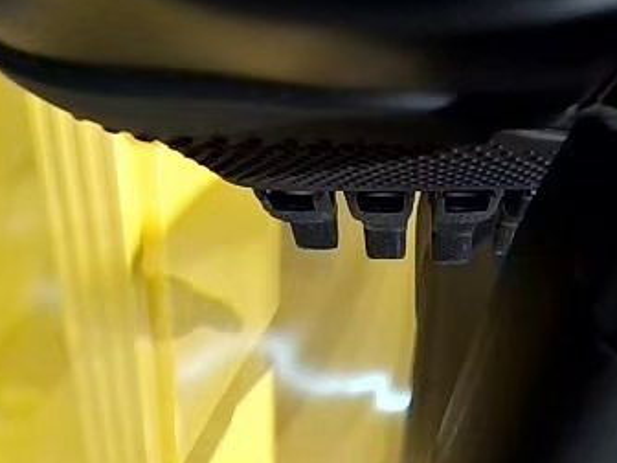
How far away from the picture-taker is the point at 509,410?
5.7 centimetres

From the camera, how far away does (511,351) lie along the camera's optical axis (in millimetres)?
57

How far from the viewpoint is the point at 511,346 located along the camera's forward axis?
0.189 ft

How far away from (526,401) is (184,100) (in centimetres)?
5.0

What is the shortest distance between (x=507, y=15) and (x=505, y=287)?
2.9 cm

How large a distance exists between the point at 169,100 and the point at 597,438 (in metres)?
0.059

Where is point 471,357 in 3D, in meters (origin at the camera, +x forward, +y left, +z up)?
(0.066, -0.020, -0.016)

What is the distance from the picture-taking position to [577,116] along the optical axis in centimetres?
5.6

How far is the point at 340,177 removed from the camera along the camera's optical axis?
0.097 m

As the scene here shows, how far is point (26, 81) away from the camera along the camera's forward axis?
0.232 ft

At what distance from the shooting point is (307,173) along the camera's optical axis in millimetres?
98

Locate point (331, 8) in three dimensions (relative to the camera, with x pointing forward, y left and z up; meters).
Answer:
(0.050, -0.002, 0.019)

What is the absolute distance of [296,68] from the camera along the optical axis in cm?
5.8

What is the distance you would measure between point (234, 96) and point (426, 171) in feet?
0.122

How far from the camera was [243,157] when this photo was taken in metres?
0.093

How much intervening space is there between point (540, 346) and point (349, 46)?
0.114ft

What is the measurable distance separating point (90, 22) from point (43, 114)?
0.219 m

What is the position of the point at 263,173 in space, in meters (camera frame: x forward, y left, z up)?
(0.101, 0.007, 0.009)
